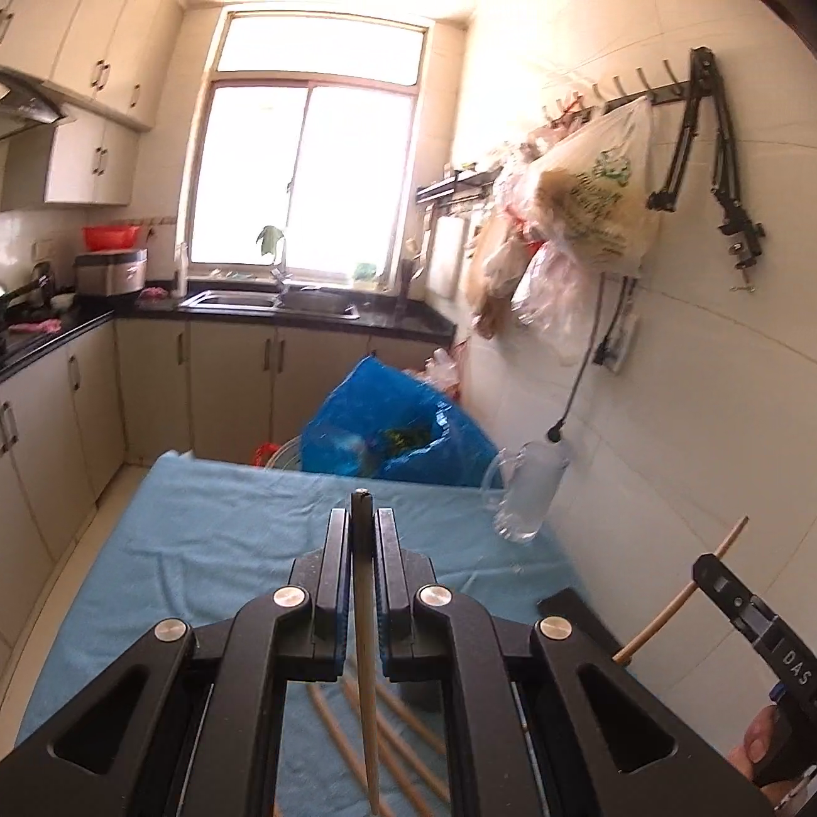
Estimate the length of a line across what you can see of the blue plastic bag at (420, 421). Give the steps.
True size ≈ 39.8 cm
Endpoints: (316, 411), (481, 428)
Apparent size = √((481 - 316)² + (428 - 411)²) = 166 px
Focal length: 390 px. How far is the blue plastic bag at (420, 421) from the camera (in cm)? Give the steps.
Depth = focal length × true size / apparent size = 390 × 39.8 / 166 = 93.5 cm
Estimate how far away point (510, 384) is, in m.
1.038
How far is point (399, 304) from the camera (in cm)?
191.7
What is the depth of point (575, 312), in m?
0.684
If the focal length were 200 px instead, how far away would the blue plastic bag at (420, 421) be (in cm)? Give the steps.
Depth = focal length × true size / apparent size = 200 × 39.8 / 166 = 48.0 cm
